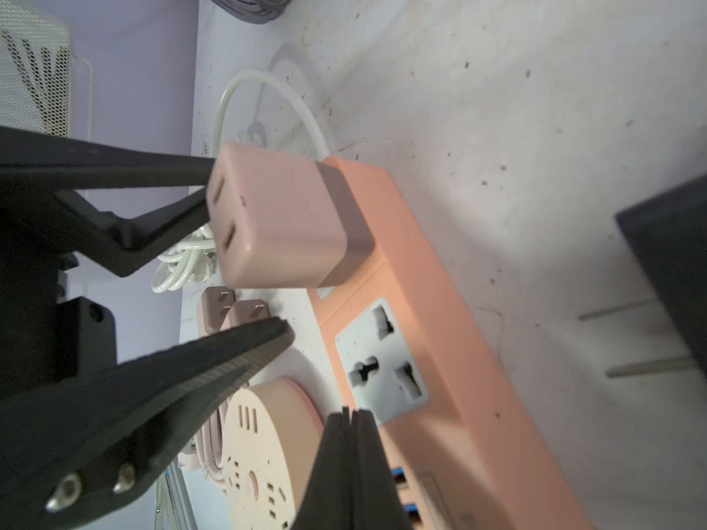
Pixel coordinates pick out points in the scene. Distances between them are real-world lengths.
What's the length of the vector from the point at 218,67 to the point at 390,184?
Answer: About 336 mm, straight-line.
What's the length of the vector from the point at 463,335 to the point at 272,203?
Answer: About 74 mm, straight-line.
What's the length of the vector from the point at 476,426 to the point at 330,410?
Answer: About 110 mm, straight-line.
depth from camera for the point at 330,410
Answer: Its depth is about 175 mm.
